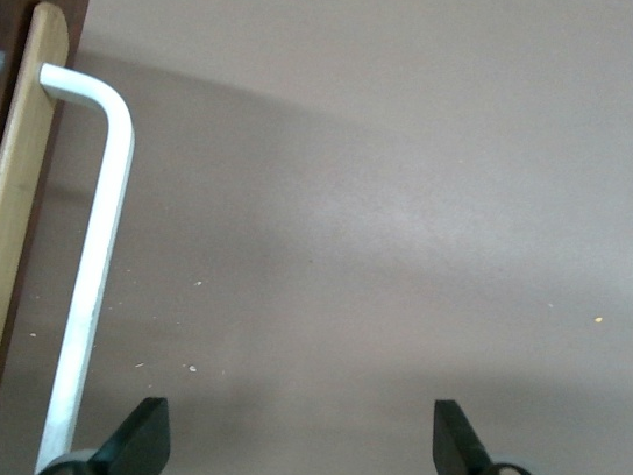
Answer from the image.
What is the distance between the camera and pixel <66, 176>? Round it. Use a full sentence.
Measured from the camera, pixel <66, 176> is 29 cm away.
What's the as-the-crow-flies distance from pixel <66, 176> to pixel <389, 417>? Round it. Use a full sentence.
In the real scene, pixel <66, 176> and pixel <389, 417> are separated by 27 cm, point to point.
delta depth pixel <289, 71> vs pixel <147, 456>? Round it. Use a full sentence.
The depth gap between pixel <147, 456> and the farther pixel <289, 71> is 19 cm.
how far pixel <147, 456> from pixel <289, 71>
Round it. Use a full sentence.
The estimated distance from pixel <289, 71> to pixel <147, 456> is 26 cm.
